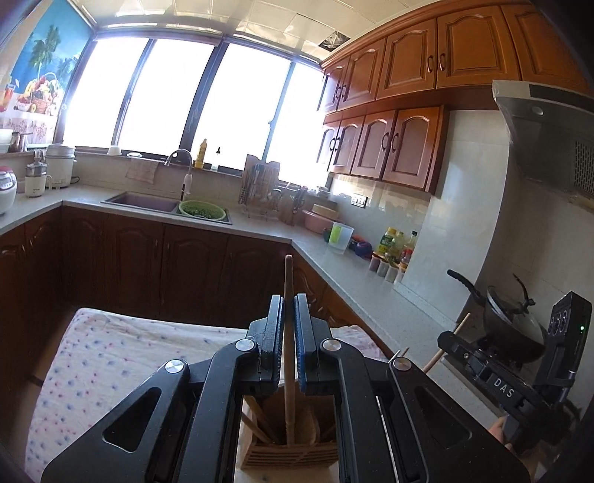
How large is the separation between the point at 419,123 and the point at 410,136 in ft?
0.27

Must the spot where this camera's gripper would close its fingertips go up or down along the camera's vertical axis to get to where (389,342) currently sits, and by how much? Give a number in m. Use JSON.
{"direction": "down", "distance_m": 0.244}

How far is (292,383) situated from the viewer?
10.7cm

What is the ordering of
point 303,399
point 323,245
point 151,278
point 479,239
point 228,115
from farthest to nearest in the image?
point 228,115 > point 323,245 > point 151,278 > point 479,239 > point 303,399

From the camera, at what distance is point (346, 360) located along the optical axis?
68 millimetres

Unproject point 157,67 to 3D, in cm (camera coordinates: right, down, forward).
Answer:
(-108.8, -150.2, 127.3)

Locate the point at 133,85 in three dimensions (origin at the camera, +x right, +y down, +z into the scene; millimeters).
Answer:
(-1273, -1331, 1248)

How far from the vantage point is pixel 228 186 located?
164.2 cm

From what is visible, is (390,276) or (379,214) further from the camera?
(379,214)

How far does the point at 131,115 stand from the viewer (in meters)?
1.36

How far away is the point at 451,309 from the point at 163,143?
6.977 ft

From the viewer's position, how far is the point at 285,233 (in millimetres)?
1413

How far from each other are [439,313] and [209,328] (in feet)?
2.64

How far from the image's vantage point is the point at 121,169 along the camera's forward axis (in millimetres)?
1331

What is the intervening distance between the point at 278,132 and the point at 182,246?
1.28m

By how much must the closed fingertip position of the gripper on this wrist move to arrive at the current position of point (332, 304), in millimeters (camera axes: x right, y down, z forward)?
(183, 203, 737)

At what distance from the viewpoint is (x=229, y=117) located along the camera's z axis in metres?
1.65

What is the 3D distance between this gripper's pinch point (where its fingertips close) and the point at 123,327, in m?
0.46

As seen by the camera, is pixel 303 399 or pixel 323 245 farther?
pixel 323 245

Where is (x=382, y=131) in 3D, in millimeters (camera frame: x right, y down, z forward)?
(538, -622, 1079)

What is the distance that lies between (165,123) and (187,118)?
0.19 meters

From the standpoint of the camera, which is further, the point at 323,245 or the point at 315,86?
the point at 315,86

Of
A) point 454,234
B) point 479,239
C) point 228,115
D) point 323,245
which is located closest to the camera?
point 479,239

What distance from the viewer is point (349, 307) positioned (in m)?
0.77

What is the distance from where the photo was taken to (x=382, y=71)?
0.92 meters

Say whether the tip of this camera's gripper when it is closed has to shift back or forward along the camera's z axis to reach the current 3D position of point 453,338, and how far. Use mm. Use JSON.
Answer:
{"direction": "forward", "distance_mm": 27}

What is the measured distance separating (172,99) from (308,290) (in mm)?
1782
